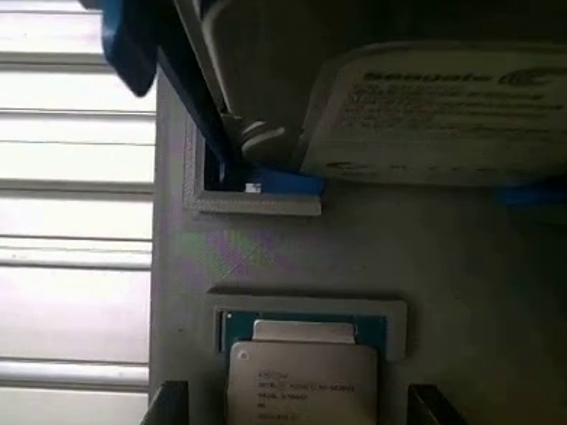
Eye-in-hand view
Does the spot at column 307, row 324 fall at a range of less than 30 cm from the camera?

Yep

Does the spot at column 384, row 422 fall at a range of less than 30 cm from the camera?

Yep

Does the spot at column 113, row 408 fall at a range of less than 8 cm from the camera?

Nope

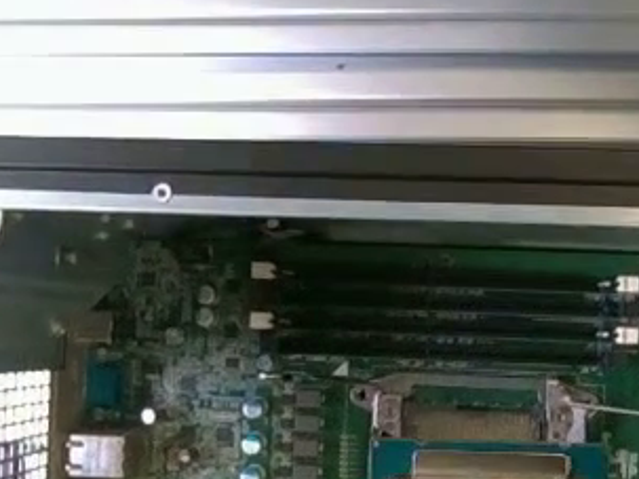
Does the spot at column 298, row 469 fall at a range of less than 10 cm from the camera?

Nope

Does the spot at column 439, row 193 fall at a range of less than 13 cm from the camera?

Nope

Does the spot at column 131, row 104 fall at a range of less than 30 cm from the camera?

Nope

